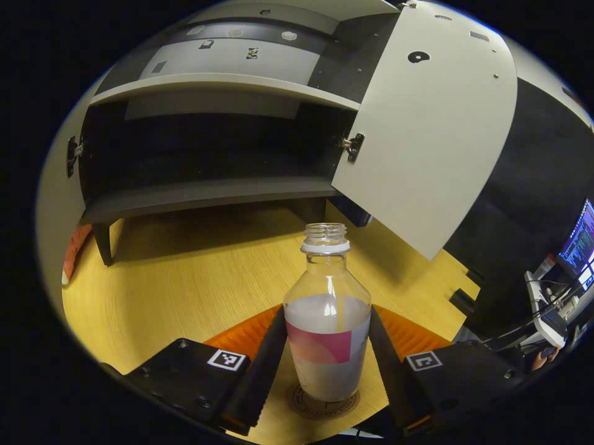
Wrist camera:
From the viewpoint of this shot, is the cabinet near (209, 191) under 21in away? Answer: yes
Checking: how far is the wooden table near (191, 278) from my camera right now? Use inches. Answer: around 10.2in
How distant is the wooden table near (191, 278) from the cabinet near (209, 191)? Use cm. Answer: around 14.6cm
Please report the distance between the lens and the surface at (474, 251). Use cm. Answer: around 71.2cm
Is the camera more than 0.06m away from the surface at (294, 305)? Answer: yes
